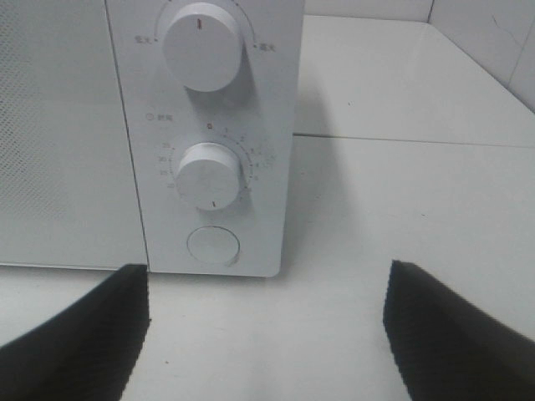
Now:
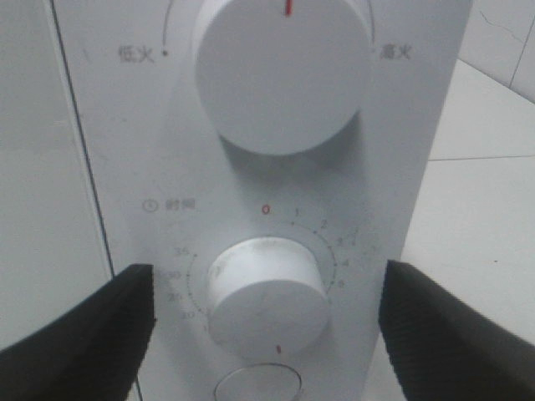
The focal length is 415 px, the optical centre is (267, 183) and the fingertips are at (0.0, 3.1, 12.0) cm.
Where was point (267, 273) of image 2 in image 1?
[204, 156]
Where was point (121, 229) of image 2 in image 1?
[135, 128]
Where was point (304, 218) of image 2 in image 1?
[231, 134]
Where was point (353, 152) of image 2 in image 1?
[253, 99]
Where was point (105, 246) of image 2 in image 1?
[127, 136]
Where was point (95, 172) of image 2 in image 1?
[124, 95]
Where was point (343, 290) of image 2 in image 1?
[258, 182]
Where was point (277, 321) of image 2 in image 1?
[211, 185]
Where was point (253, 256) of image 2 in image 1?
[200, 149]
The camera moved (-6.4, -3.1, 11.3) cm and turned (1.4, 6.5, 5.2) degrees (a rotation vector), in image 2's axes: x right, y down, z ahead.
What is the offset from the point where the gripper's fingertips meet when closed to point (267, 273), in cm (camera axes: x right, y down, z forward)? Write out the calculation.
Match in image 1: (204, 156)
Lens distortion: small
Corrected for the turn = (204, 156) rotated by (-1.4, -6.5, -5.2) degrees = (153, 174)
Shift in x = 153 - 267 = -114 px
Pixels from centre = 153 - 267 = -114 px
Depth = (focal length · move right - pixels from centre · move ahead) / shift = (415 · (-6.4) - (-114) · 11.3) / (-114) = (-2656 - (-1288.2)) / (-114) = -1367.8 / (-114) = 12.0 cm
Right of the camera = (x - centre x) · depth / focal length = (267 - 267) · 12.0 / 415 = 0.0 cm
Down from the camera = (y - centre y) · depth / focal length = (273 - 183) · 12.0 / 415 = 2.6 cm
From the fingertips = (right, down, depth) - fingertips = (0.0, 2.6, 12.0) - (0.0, 3.1, 12.0) = (0.0, -0.5, 0.0) cm
Between the fingers? yes
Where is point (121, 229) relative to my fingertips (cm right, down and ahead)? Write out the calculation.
Match in image 1: (135, 128)
Lens distortion: small
Corrected for the turn = (135, 128) rotated by (-1.4, -6.5, -5.2) degrees = (77, 151)
Shift in y = 151 - 229 = -78 px
Pixels from centre = 151 - 183 = -32 px
Depth = (focal length · move down - pixels from centre · move ahead) / shift = (415 · (-3.1) - (-32) · 11.3) / (-78) = (-1286.5 - (-361.6)) / (-78) = -924.9 / (-78) = 11.9 cm
Right of the camera = (x - centre x) · depth / focal length = (121 - 267) · 11.9 / 415 = -4.2 cm
Down from the camera = (y - centre y) · depth / focal length = (229 - 183) · 11.9 / 415 = 1.3 cm
From the fingertips = (right, down, depth) - fingertips = (-4.2, 1.3, 11.9) - (0.0, 3.1, 12.0) = (-4.2, -1.8, -0.1) cm
Between the fingers? maybe
